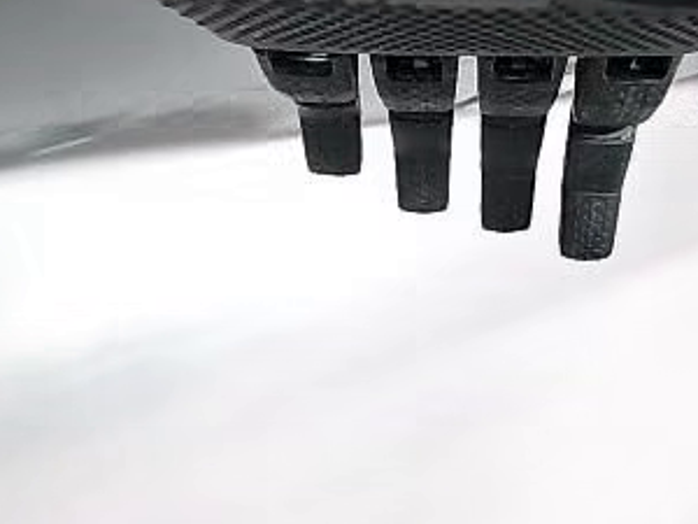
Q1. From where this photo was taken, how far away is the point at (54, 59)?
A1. Approximately 286 millimeters.

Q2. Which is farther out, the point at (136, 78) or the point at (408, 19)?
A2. The point at (136, 78).

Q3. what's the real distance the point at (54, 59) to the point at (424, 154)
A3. Approximately 186 millimeters.

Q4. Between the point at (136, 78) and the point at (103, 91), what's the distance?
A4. Approximately 19 millimeters.

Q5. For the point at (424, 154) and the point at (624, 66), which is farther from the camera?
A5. The point at (424, 154).

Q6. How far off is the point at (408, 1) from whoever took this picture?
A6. Approximately 70 millimeters.

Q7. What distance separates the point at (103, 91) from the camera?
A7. Approximately 335 millimeters.

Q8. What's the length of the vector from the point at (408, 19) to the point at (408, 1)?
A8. Approximately 8 millimeters.

